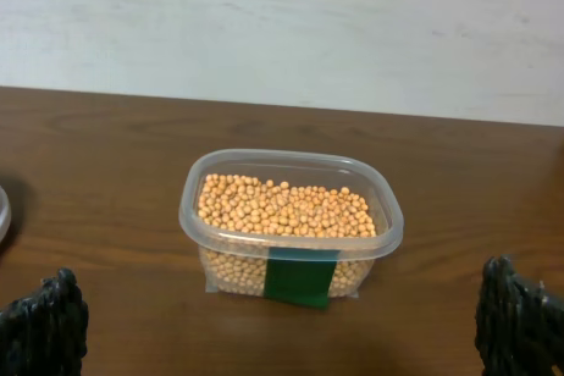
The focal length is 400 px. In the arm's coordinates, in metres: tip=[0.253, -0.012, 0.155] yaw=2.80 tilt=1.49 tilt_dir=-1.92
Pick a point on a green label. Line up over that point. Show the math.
Green label: pixel (298, 280)
Spot straight below the gripper: below the image
Gap right in the image ≈ 0.027 m
Gap up in the image ≈ 0.139 m
Image right, in the arm's axes = (cos(yaw), sin(yaw)) = (cos(2.80), sin(2.80)) = (-0.942, 0.335)
Image up, in the arm's axes = (-sin(yaw), cos(yaw)) = (-0.335, -0.942)
Move = gap right * image right + gap up * image up = 0.027 * (-0.942, 0.335) + 0.139 * (-0.335, -0.942) = (-0.072, -0.122) m
Target = tip + move = (0.253, -0.012) + (-0.072, -0.122) = (0.181, -0.134) m
Distance to move = sqrt((-0.072)^2 + (-0.122)^2) = 0.142 m
Lined up already (within 0.02 m)? 0.142 >= 0.02, so no
